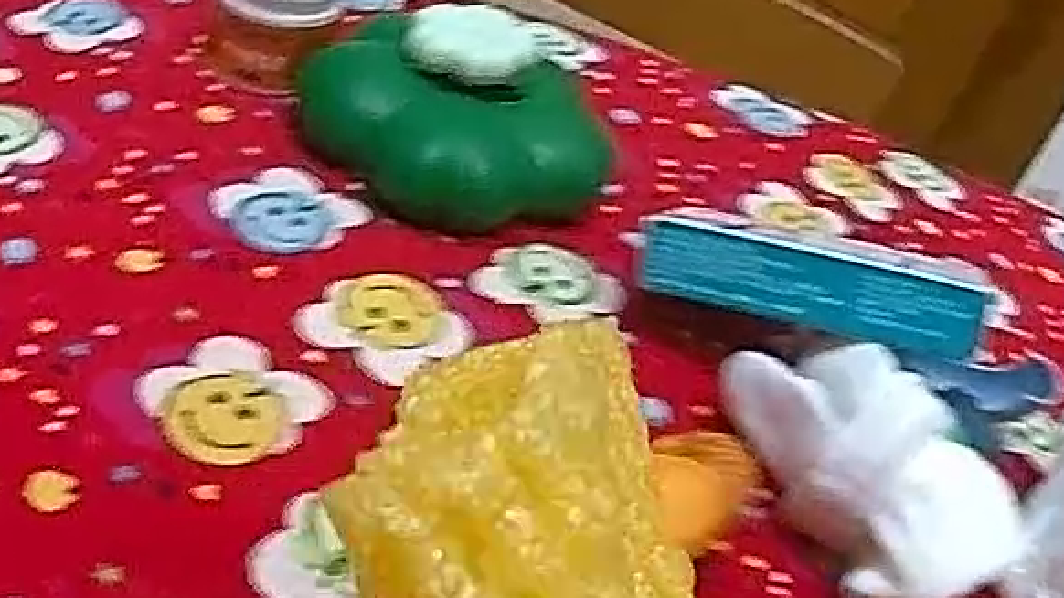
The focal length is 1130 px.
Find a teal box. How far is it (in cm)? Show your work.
Pixel: (704, 256)
Edge pixels: (641, 249), (984, 316)
Apparent size = √((984 - 641)² + (316 - 249)²) = 349 px
Actual size ≈ 8.8 cm
Depth = focal length · actual size / apparent size = 1130 · 8.8 / 349 = 28.5 cm
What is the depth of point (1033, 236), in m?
0.453
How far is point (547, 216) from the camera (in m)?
0.317
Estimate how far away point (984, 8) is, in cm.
161.0
